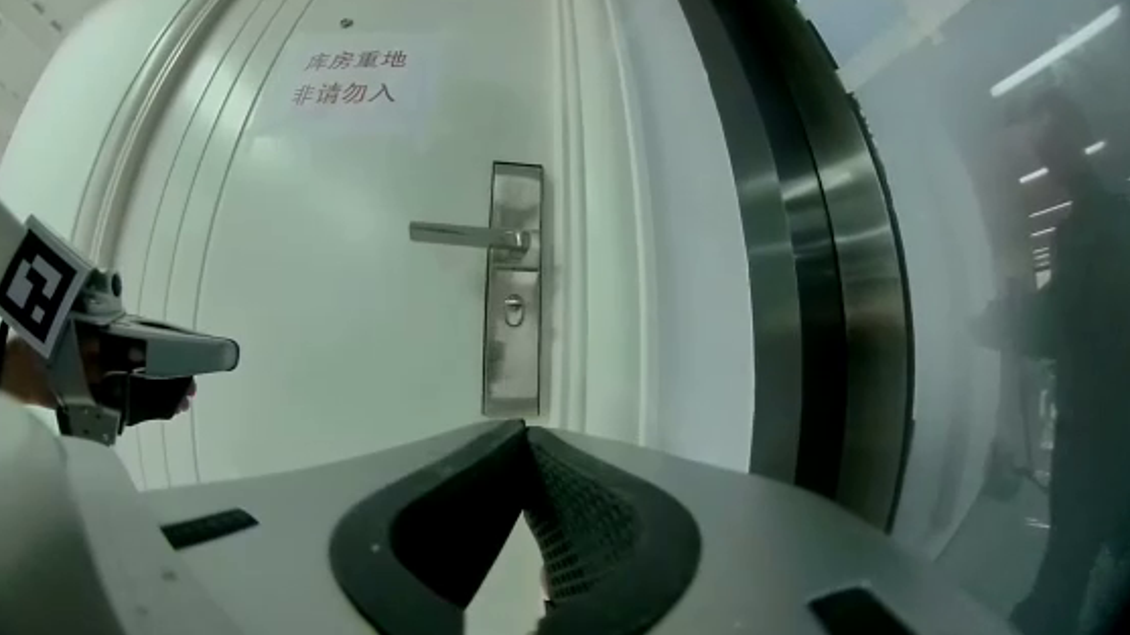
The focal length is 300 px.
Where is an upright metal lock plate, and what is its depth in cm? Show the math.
Pixel: (514, 370)
Opposite edges: (485, 289), (539, 290)
Apparent span = √((539 − 485)² + (290 − 289)²) = 54 px
Physical span ≈ 6.7 cm
Depth = focal length × physical span / apparent span = 300 × 6.7 / 54 = 37.2 cm
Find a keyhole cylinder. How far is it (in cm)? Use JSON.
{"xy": [512, 313], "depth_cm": 36.9}
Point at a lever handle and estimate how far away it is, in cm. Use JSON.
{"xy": [461, 236], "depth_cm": 31.9}
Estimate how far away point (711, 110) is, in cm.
47.0
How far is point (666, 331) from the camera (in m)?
0.360
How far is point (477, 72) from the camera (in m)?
0.441
